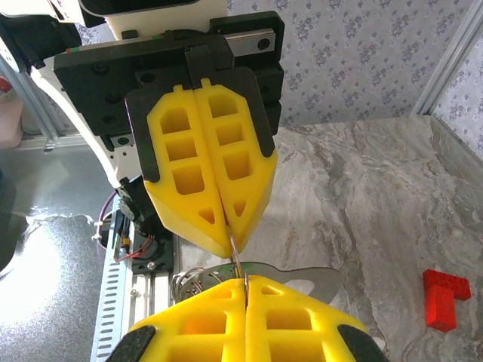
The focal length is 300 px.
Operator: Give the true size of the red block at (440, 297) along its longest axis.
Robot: It's 6.5 cm long.
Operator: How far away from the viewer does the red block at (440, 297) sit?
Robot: The camera is 45.9 cm from the red block at (440, 297).
